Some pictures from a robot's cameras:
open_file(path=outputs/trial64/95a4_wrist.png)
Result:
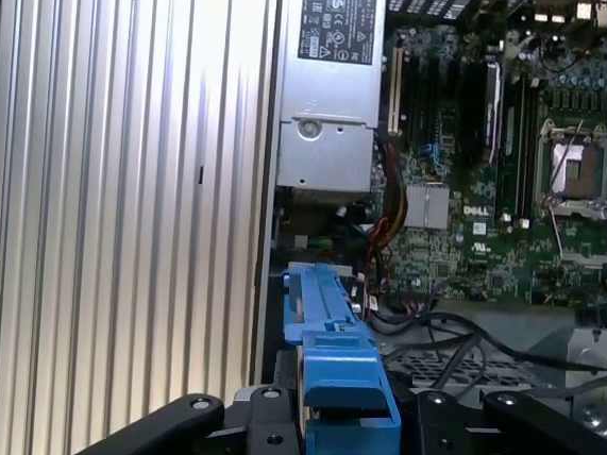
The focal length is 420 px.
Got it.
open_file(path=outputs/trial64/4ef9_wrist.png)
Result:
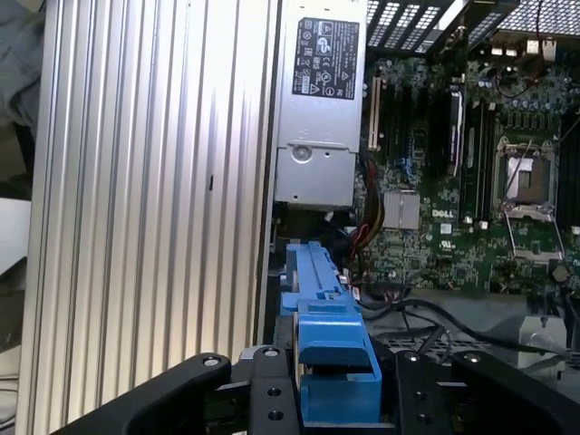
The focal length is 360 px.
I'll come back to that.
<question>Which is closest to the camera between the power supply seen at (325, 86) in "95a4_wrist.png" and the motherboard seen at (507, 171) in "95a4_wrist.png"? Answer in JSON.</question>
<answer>{"estimate": "power supply"}</answer>
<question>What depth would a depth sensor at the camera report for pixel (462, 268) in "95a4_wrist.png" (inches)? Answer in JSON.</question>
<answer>{"estimate_in": 17.3}</answer>
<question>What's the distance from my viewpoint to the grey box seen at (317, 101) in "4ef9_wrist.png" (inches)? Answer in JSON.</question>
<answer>{"estimate_in": 11.4}</answer>
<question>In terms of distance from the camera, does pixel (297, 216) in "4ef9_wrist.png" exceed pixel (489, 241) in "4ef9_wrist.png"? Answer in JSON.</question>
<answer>{"estimate": false}</answer>
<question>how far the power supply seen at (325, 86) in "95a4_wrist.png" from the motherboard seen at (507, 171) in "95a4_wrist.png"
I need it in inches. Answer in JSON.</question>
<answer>{"estimate_in": 9.8}</answer>
